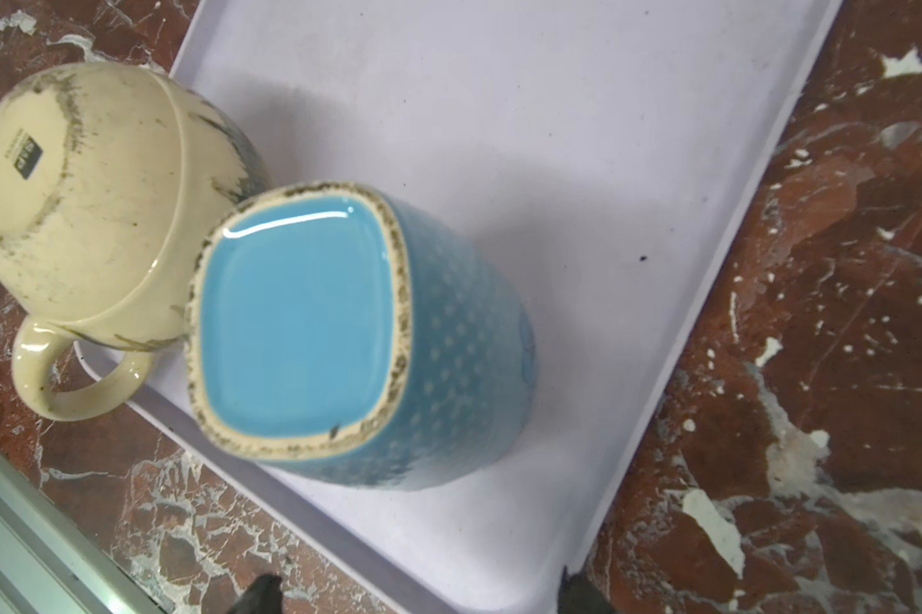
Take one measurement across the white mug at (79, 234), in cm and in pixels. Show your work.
Real size ≈ 11.1 cm
Edges: (14, 347), (170, 80)
Apparent size = √((170 - 14)² + (347 - 80)²) = 309 px
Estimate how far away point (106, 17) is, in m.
0.281
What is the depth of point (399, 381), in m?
0.076
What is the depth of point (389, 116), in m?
0.203
